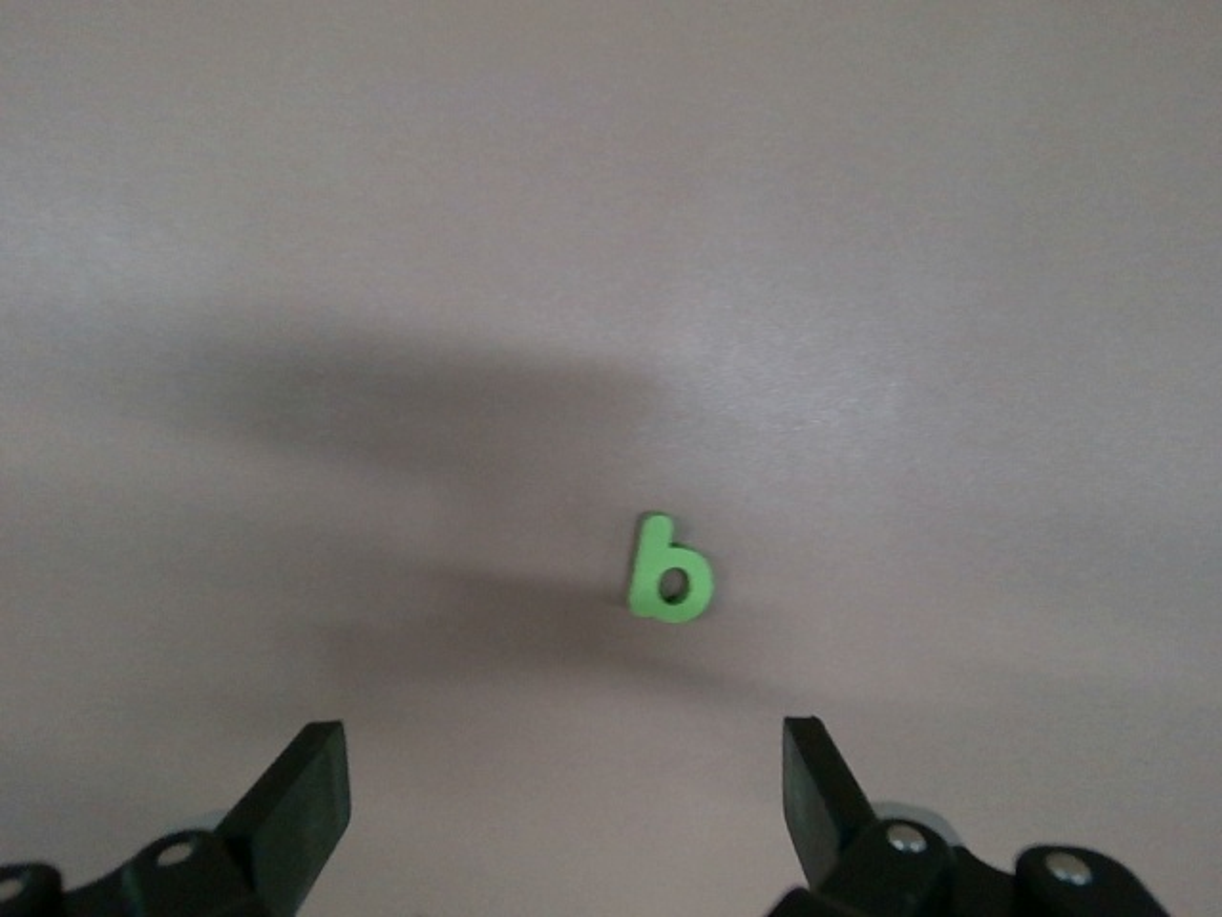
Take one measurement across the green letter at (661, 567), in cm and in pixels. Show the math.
Real size ~ 2.3 cm
Edges: (635, 563), (710, 576)
Apparent size = sqrt((710 - 635)**2 + (576 - 563)**2) = 76 px
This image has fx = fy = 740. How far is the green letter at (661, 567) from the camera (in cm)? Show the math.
Depth = focal length * real size / apparent size = 740 * 2.3 / 76 = 22.4 cm
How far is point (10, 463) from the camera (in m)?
0.227
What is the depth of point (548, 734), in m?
0.238
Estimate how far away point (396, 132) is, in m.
0.218
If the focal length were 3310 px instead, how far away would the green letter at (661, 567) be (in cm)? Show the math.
Depth = focal length * real size / apparent size = 3310 * 2.3 / 76 = 100.2 cm
